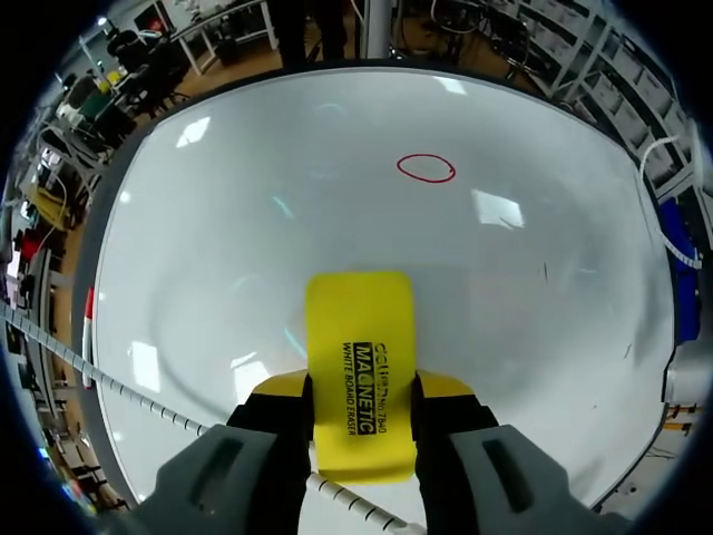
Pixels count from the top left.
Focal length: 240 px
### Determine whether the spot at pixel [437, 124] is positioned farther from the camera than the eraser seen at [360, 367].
yes

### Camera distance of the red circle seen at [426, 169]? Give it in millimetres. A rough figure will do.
151 mm

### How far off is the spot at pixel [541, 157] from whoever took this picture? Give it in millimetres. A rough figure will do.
156 mm

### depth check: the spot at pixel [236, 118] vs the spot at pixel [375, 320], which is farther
the spot at pixel [236, 118]

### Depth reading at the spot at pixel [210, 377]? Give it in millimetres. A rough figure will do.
119 mm

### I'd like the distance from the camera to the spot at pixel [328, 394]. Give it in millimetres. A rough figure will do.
88 mm

